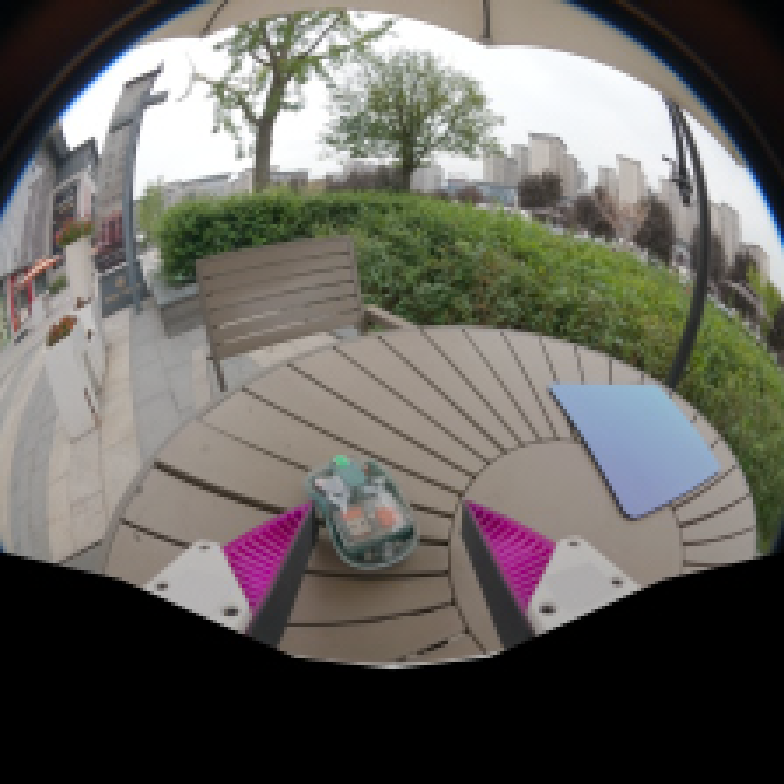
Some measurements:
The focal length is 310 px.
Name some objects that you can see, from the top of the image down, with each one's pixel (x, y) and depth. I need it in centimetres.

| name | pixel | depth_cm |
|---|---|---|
| brown wooden chair | [260, 295] | 75.6 |
| green transparent container | [358, 537] | 16.6 |

